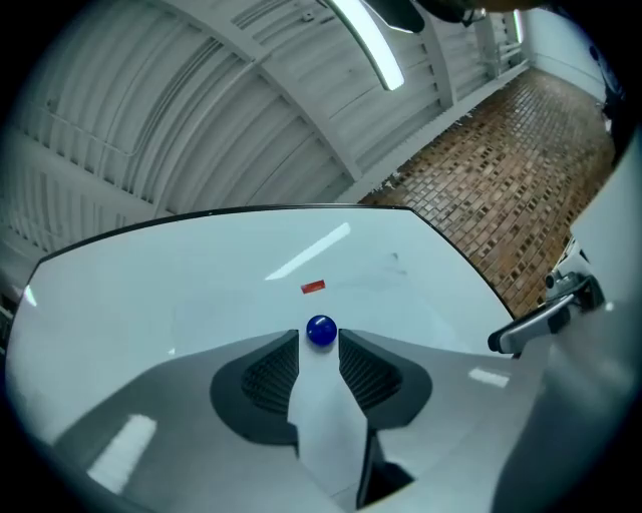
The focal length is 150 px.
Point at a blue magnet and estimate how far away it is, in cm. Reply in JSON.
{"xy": [322, 330], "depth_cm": 12.7}
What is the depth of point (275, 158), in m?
1.224
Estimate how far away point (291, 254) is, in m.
0.193
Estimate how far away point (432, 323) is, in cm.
16.0
